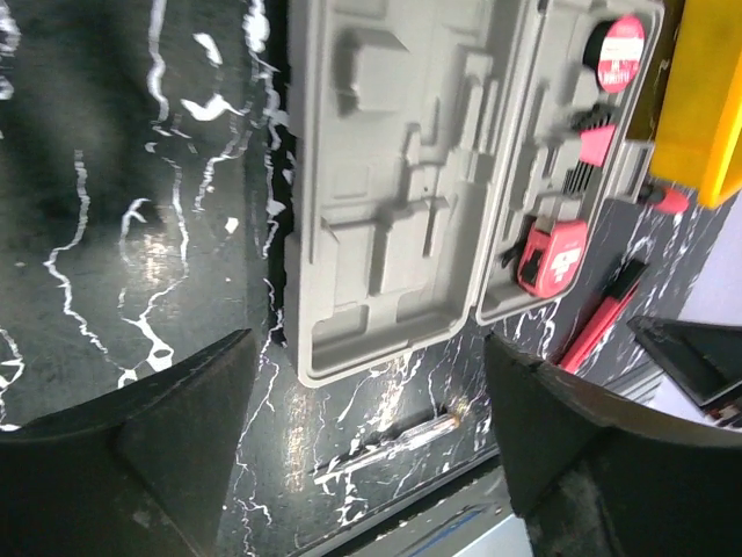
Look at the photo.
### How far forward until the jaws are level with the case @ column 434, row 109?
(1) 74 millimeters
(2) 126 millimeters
2

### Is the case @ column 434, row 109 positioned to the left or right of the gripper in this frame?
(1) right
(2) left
1

